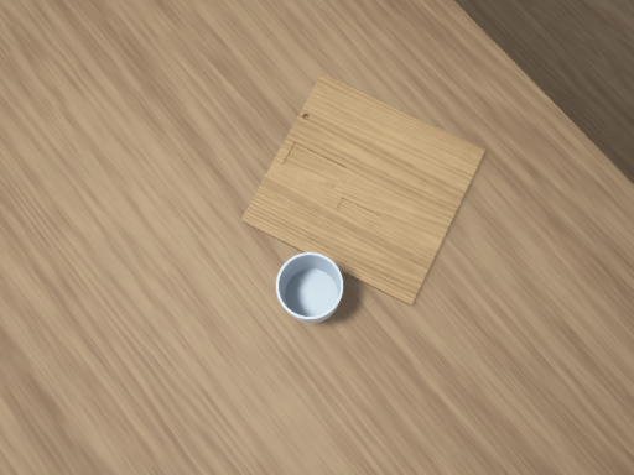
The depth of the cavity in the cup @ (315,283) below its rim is 0.08 meters.
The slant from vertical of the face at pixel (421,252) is 90 deg.
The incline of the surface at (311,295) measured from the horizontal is 0 deg.
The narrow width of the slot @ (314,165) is 0.03 meters.
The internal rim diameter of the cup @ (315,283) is 0.06 meters.
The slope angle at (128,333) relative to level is 0 deg.
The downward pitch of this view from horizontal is 78 deg.
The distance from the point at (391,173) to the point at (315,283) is 0.15 meters.
